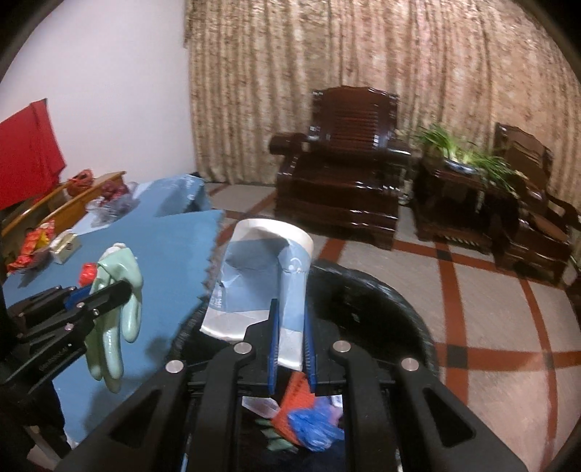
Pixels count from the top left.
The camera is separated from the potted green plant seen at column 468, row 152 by 1.01 m.
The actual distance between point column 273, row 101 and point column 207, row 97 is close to 0.84 m.
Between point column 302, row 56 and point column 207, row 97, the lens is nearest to point column 302, row 56.
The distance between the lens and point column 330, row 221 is 1.33 m.
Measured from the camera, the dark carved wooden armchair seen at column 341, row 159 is 1.62 m away.
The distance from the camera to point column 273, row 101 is 1.83 m.
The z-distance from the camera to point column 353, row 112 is 1.47 m.
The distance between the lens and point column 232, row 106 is 1.96 m.
